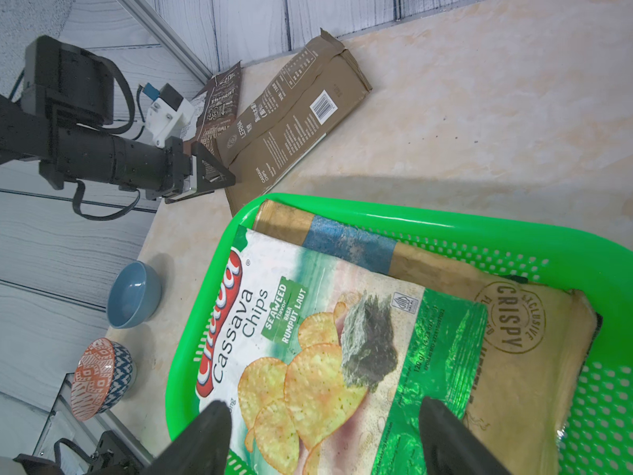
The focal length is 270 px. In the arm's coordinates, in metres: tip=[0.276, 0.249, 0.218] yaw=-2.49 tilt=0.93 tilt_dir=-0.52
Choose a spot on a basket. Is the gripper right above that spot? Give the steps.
Basket: pixel (629, 296)
Where the gripper would land: (397, 385)
Error right in the image ~ 0.133 m
Error up in the image ~ 0.049 m
Image right, in the arm's axes = (cos(yaw), sin(yaw)) = (cos(-2.49), sin(-2.49)) = (-0.795, -0.606)
Image up, in the arm's axes = (-sin(yaw), cos(yaw)) = (0.606, -0.795)
Move = error right * image right + error up * image up = 0.133 * (-0.795, -0.606) + 0.049 * (0.606, -0.795) = (-0.076, -0.120) m
Target = tip + move = (0.276, 0.249) + (-0.076, -0.120) = (0.200, 0.129) m
Distance to move = sqrt((-0.076)**2 + (-0.120)**2) = 0.142 m
Lined up (within 0.02 m)? 0.142 >= 0.02, so no
